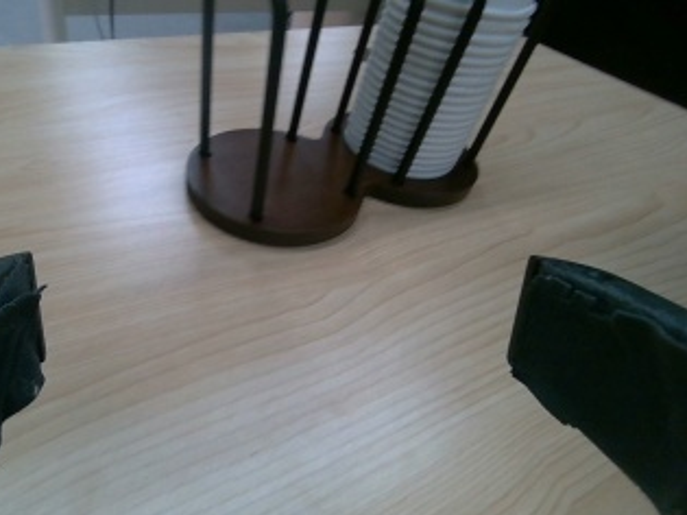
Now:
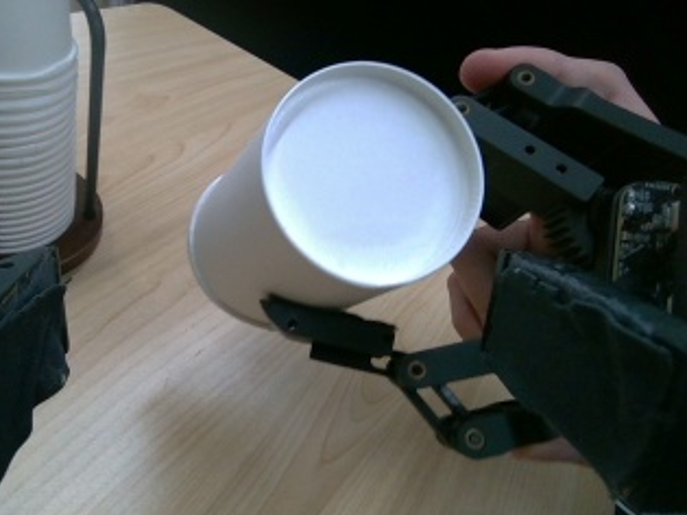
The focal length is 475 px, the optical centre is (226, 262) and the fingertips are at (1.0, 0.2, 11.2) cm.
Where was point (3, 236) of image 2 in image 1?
[414, 161]
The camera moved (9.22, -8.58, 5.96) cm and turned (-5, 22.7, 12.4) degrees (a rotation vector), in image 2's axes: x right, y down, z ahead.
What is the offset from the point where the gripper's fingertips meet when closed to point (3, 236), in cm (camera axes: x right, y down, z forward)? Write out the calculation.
In image 1: (414, 161)
Lens distortion: small
Corrected for the turn = (414, 161) rotated by (5, -22.7, -12.4) degrees = (191, 107)
Parallax in x = 191 - 3 = 188 px
Pixels from centre = 191 - 226 = -35 px
Depth = (focal length × move right - pixels from centre × move ahead) / parallax = (475 × 9.22 - (-35) × 5.96) / 188 = (4379.5 - (-208.6)) / 188 = 4588.1 / 188 = 24.4 cm
Right of the camera = (x - centre x) × depth / focal length = (3 - 226) × 24.4 / 475 = -11.5 cm
Down from the camera = (y - centre y) × depth / focal length = (236 - 262) × 24.4 / 475 = -1.3 cm
From the fingertips = (right, down, depth) - fingertips = (-11.5, -1.3, 24.4) - (1.0, 0.2, 11.2) = (-12.5, -1.5, 13.2) cm
If I closed now, would that point be between the fingertips? no
